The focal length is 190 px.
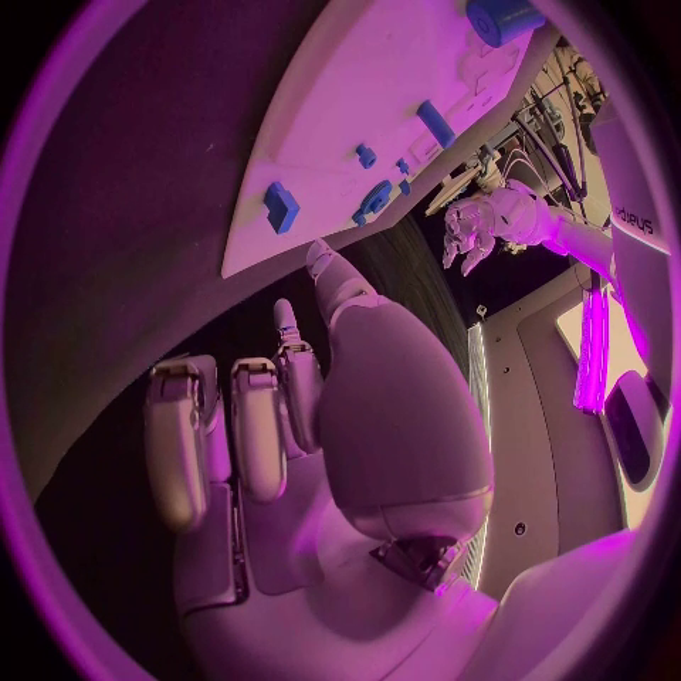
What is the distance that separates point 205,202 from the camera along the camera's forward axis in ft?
0.302

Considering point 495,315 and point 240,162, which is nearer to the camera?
point 240,162

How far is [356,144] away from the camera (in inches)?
4.61

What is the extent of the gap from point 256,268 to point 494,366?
7.617 ft

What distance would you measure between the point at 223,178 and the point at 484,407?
6.844ft

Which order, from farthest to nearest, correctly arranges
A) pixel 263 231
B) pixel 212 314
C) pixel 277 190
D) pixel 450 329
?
pixel 450 329, pixel 212 314, pixel 263 231, pixel 277 190

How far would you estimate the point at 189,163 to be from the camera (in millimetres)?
65

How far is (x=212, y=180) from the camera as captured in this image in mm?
84

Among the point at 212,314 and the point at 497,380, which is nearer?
the point at 212,314

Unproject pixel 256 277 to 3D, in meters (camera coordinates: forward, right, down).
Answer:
(0.246, -0.109, -0.070)

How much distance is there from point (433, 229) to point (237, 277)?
2.770 m

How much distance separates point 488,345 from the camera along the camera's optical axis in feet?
6.214

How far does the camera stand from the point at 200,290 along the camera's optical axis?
6.33 inches

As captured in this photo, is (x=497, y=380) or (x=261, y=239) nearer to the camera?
(x=261, y=239)

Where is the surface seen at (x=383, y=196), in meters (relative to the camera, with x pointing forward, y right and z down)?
(0.266, 0.078, -0.183)

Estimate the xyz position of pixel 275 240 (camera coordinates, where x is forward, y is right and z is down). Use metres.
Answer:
(0.191, -0.064, -0.087)

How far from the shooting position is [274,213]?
0.121m

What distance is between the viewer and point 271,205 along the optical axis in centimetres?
12.0

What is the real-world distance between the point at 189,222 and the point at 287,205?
0.066m

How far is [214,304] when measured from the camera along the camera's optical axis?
20.7 cm

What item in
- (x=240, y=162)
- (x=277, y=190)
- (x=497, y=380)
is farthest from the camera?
(x=497, y=380)

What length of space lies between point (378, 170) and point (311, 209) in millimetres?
105

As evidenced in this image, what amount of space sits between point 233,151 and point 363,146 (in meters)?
0.097
